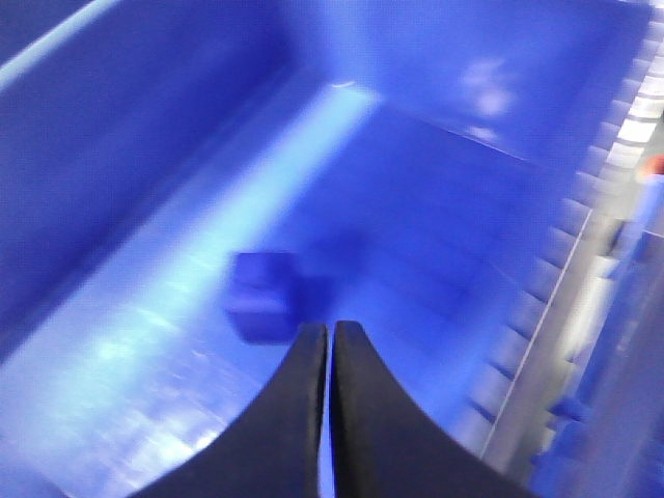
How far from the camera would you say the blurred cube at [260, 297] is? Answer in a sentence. The range from the camera to the blurred cube at [260, 297] is 36.2 centimetres.
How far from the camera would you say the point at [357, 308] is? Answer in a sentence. The range from the camera to the point at [357, 308] is 42.5 centimetres.
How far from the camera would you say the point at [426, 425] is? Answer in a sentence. The range from the camera to the point at [426, 425] is 7.5 centimetres.
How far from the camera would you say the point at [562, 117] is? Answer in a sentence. The range from the camera to the point at [562, 117] is 46.5 centimetres.
